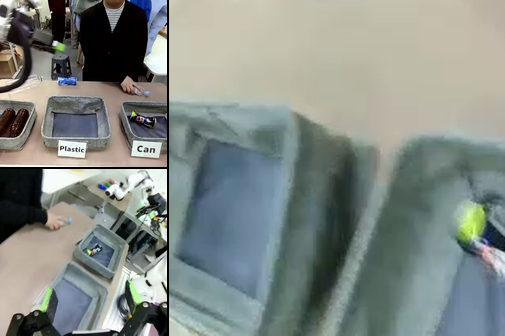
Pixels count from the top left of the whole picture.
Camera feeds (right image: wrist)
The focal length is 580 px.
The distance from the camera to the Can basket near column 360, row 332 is 44.5cm.
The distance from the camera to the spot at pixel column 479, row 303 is 44.8cm.
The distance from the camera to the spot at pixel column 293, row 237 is 49.5cm.
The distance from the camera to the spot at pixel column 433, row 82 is 55.3cm.
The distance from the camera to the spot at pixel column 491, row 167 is 46.2cm.
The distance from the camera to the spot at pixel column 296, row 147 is 49.0cm.
